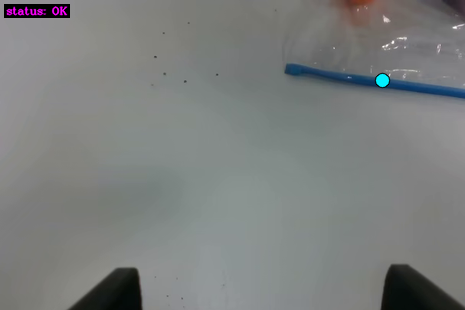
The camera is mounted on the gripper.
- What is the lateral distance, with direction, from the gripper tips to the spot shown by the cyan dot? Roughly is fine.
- Right: 13 cm
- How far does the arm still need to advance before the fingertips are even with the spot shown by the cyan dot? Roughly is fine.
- 37 cm
